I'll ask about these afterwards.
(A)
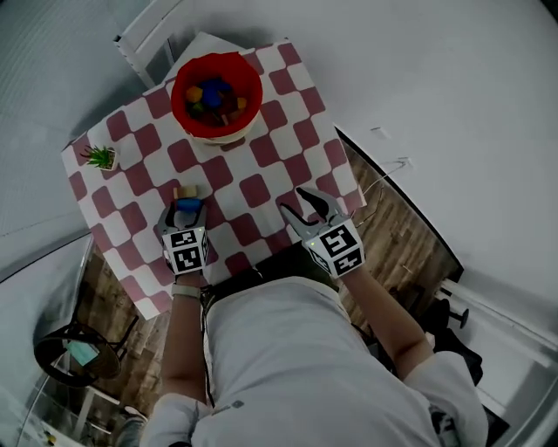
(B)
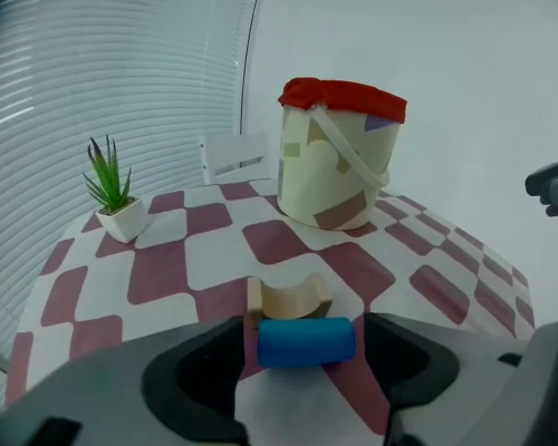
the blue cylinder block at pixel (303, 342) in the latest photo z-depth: 8.7 centimeters
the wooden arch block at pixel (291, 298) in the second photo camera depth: 13.2 centimeters
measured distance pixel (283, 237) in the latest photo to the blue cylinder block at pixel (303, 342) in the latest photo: 14.4 centimeters
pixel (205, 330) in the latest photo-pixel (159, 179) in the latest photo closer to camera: pixel (205, 330) in the latest photo
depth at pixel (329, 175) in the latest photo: 20.2 centimeters
